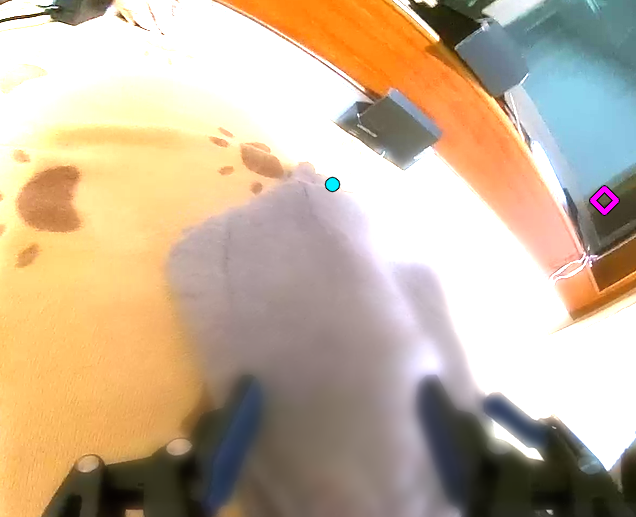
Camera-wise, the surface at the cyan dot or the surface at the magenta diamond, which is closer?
The surface at the cyan dot
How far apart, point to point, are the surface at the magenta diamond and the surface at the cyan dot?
96.3 centimeters
